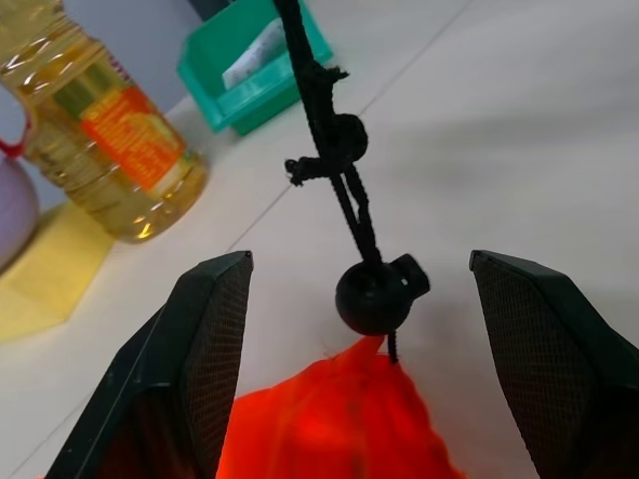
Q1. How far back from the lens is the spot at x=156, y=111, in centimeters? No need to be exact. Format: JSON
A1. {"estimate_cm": 34}

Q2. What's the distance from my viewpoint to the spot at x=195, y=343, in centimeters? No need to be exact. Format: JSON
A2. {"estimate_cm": 7}

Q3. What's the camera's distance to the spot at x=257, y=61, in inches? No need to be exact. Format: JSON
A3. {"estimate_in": 15}

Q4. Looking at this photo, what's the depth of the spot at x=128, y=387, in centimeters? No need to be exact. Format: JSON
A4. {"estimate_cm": 6}

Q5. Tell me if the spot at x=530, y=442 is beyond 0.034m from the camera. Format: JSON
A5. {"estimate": true}

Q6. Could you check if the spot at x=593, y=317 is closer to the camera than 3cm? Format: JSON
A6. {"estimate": false}

